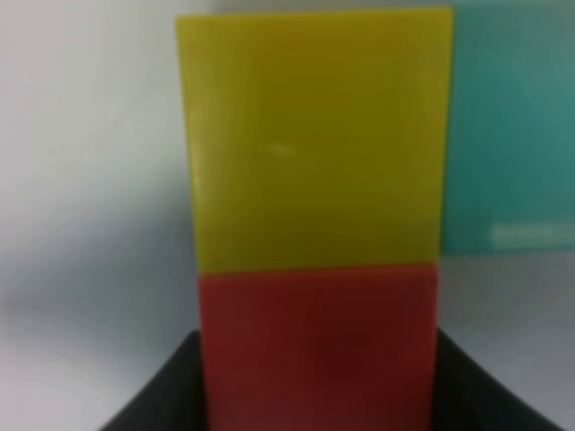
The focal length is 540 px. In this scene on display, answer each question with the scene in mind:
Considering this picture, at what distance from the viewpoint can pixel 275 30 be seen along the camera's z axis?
0.083 m

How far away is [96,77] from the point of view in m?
0.113

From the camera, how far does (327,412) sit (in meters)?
0.101

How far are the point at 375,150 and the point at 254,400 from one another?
50 mm

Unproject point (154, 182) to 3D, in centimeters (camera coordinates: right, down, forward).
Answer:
(-2.9, -0.8, 11.9)

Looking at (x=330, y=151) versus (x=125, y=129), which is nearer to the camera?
(x=330, y=151)

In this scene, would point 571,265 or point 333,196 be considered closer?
point 333,196

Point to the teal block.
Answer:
[508, 135]

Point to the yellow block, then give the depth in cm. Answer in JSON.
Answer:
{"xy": [314, 145], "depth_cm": 8.8}

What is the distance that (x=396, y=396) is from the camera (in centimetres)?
10.1

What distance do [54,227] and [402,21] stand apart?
8.5 cm

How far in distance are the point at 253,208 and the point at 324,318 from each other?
0.92 inches

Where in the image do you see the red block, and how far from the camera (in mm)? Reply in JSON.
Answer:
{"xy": [314, 351], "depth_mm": 97}

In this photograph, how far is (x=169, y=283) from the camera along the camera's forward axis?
12.5 centimetres

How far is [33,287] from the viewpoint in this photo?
0.408 feet

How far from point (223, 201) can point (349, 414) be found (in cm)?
4.6

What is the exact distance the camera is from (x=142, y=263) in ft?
0.406

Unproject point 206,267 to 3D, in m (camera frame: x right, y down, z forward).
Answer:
(-0.014, 0.008, 0.094)

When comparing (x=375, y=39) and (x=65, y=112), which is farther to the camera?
(x=65, y=112)

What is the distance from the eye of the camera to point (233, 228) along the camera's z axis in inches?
3.62
